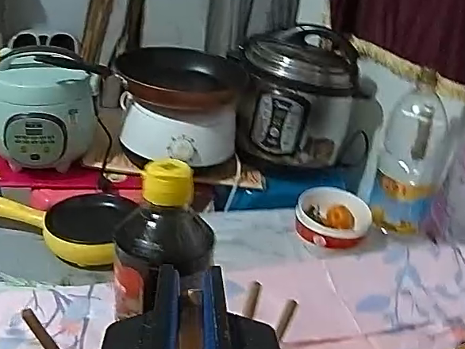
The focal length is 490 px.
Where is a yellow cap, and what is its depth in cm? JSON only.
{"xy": [168, 178], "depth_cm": 33.3}
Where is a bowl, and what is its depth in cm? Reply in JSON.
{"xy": [322, 200], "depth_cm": 76.5}
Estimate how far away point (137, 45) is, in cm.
230.4
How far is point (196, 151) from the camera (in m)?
0.893
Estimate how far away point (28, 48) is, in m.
0.880
